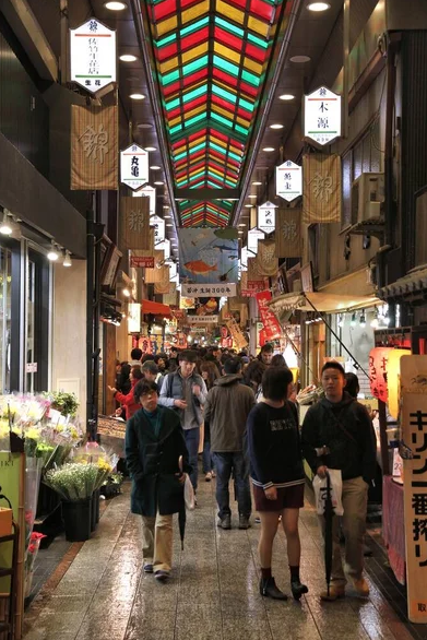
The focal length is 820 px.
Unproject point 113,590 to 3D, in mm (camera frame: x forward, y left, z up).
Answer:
(6579, 810, -2178)

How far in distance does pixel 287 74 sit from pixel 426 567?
16.1 metres

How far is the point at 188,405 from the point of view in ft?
34.5

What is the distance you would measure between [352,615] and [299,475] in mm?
1098

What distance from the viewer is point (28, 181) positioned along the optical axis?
8829 millimetres

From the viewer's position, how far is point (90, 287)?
13.6 meters

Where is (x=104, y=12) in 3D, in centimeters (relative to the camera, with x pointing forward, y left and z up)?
(1518, 203, 571)

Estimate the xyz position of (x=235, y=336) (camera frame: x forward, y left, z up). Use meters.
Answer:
(41.31, -1.10, -0.86)

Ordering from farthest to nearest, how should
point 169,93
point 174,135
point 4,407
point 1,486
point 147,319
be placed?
point 147,319
point 174,135
point 169,93
point 4,407
point 1,486

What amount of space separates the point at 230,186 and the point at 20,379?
24688 mm

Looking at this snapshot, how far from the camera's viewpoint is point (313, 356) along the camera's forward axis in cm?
2278

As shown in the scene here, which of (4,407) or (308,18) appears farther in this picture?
(308,18)

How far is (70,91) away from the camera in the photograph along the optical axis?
44.3ft

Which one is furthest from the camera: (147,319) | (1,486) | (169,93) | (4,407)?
(147,319)

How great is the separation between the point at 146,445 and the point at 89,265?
715 centimetres

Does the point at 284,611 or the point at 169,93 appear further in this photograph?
the point at 169,93

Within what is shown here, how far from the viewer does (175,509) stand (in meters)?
6.92

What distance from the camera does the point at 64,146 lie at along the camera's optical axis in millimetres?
13518

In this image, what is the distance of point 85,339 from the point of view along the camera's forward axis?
536 inches

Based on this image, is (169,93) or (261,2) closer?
(261,2)

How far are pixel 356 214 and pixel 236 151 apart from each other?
15.3 m

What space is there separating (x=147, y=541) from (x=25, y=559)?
1474mm

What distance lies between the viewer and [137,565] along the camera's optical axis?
737 centimetres
